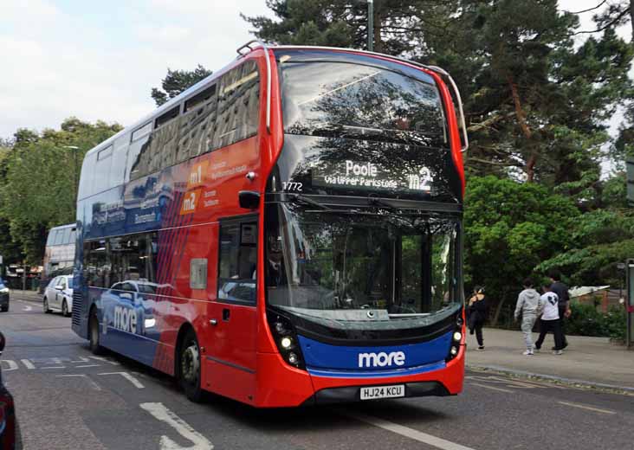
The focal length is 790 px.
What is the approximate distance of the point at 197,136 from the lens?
10391mm

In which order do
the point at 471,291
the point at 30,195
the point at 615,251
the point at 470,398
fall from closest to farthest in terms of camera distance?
the point at 470,398
the point at 615,251
the point at 471,291
the point at 30,195

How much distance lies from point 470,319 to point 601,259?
3374mm

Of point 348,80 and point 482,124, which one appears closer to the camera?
point 348,80

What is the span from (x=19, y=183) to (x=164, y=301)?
5376 centimetres

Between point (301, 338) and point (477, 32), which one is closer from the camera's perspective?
point (301, 338)

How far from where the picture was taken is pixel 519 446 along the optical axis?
7.34 meters

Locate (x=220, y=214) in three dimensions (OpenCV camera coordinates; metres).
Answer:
(-1.12, -0.13, 9.12)

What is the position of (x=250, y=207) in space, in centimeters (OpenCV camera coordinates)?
(-68, -18, 809)

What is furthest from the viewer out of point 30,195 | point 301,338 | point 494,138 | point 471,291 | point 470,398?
point 30,195

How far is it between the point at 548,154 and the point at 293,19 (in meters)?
12.0

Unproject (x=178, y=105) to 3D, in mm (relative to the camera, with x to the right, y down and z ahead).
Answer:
(-2001, -1737, 11422)

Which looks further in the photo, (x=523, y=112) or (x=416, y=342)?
(x=523, y=112)

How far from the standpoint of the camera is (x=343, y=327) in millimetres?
7898

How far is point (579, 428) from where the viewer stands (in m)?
8.31

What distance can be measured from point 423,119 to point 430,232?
1.31m

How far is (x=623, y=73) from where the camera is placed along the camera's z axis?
1230 inches

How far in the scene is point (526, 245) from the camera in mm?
25609

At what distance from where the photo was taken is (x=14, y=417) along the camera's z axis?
4.48 metres

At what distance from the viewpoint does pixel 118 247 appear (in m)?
13.8

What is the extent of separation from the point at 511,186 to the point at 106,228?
16.5m

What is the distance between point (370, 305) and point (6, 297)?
96.4ft

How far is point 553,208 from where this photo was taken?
27359 mm
